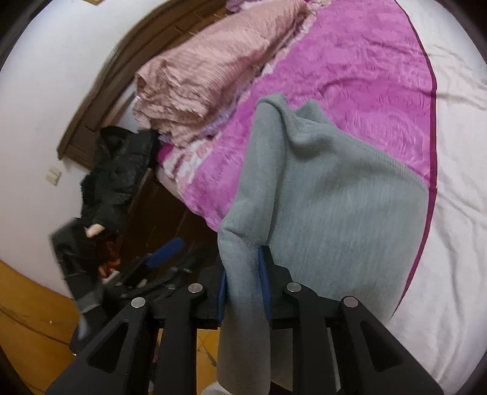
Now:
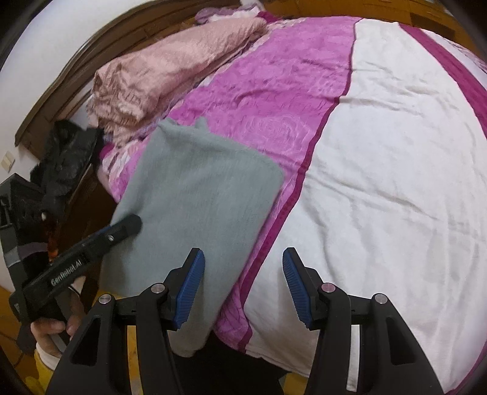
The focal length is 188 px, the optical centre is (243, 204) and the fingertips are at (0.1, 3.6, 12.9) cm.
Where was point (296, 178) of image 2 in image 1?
[429, 196]
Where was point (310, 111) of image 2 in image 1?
[415, 108]
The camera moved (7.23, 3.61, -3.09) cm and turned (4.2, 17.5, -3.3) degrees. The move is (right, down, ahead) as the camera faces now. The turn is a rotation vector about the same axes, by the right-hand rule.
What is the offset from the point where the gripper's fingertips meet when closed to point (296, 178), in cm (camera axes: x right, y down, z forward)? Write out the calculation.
Match in image 1: (429, 196)
Lens distortion: too large to triangulate
Depth by eye ≈ 17.9 cm
Right of the camera ≈ 5.3 cm
Down from the camera ≈ -2.6 cm
Offset = (right, down, depth) − fingertips = (5.3, -2.6, 17.9) − (0.1, 3.6, 12.9) = (5.2, -6.2, 5.0) cm
Between the fingers? no
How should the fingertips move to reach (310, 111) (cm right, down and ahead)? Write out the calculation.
Match in image 1: (415, 108)
Lens distortion: too large to triangulate
Depth by eye ≈ 23.2 cm
Right of the camera ≈ 9.5 cm
Down from the camera ≈ -13.3 cm
Offset = (right, down, depth) − fingertips = (9.5, -13.3, 23.2) − (0.1, 3.6, 12.9) = (9.4, -16.9, 10.3) cm
Between the fingers? no
